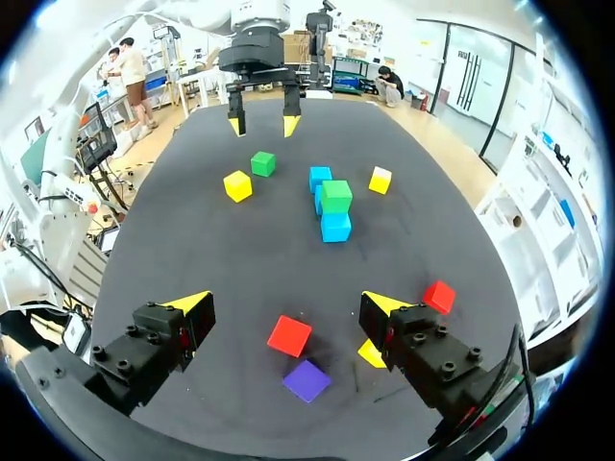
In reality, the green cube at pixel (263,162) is 4.0 centimetres wide.
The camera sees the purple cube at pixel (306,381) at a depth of 12.9 centimetres.
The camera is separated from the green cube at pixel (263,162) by 31.4 centimetres.
